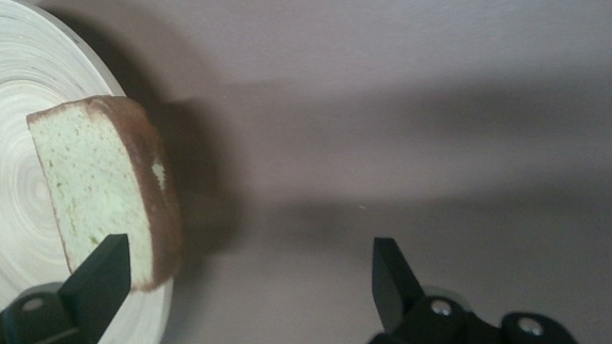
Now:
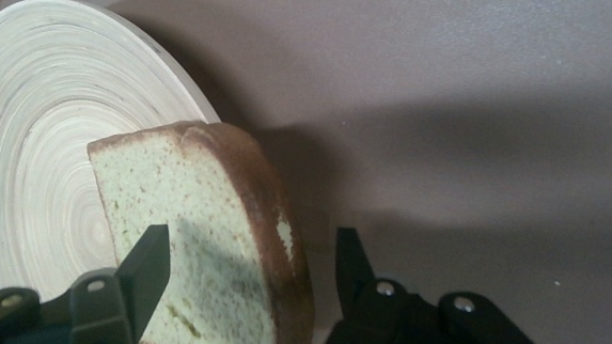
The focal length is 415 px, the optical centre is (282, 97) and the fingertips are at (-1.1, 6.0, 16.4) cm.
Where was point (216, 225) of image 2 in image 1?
[113, 168]
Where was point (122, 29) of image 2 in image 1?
[48, 23]
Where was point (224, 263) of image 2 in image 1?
[120, 195]
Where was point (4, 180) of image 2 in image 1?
out of view
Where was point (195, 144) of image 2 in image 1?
[97, 111]
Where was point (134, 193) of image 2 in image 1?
[62, 152]
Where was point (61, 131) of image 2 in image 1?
[5, 106]
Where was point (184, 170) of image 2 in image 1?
[92, 131]
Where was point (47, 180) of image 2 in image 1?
out of view
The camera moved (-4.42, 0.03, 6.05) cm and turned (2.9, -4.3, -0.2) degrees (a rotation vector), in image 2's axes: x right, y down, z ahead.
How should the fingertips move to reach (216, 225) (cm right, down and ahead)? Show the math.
Match in image 1: (113, 168)
Lens distortion: small
Without the rotation = (113, 168) rotated by (-2.9, 4.3, 0.2) degrees = (147, 187)
Parallax in x = 147 - 216 = -69 px
Pixels from centre = 147 - 282 = -135 px
Depth = (focal length * move right - pixels from centre * move ahead) / parallax = (415 * (-4.42) - (-135) * 6.05) / (-69) = (-1834.3 - (-816.75)) / (-69) = -1017.55 / (-69) = 14.7 cm
Right of the camera = (x - centre x) * depth / focal length = (216 - 282) * 14.7 / 415 = -2.3 cm
Down from the camera = (y - centre y) * depth / focal length = (225 - 97) * 14.7 / 415 = 4.5 cm
Offset = (right, down, depth) - fingertips = (-2.3, 4.5, 14.7) - (-1.1, 6.0, 16.4) = (-1.2, -1.5, -1.7) cm
Between the fingers? maybe
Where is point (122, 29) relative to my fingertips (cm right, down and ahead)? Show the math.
Match in image 1: (48, 23)
Lens distortion: small
Without the rotation = (48, 23) rotated by (-2.9, 4.3, 0.2) degrees = (89, 46)
Parallax in x = 89 - 122 = -33 px
Pixels from centre = 89 - 282 = -193 px
Depth = (focal length * move right - pixels from centre * move ahead) / parallax = (415 * (-4.42) - (-193) * 6.05) / (-33) = (-1834.3 - (-1167.65)) / (-33) = -666.65 / (-33) = 20.2 cm
Right of the camera = (x - centre x) * depth / focal length = (122 - 282) * 20.2 / 415 = -7.8 cm
Down from the camera = (y - centre y) * depth / focal length = (29 - 97) * 20.2 / 415 = -3.3 cm
Offset = (right, down, depth) - fingertips = (-7.8, -3.3, 20.2) - (-1.1, 6.0, 16.4) = (-6.7, -9.3, 3.8) cm
Between the fingers? no
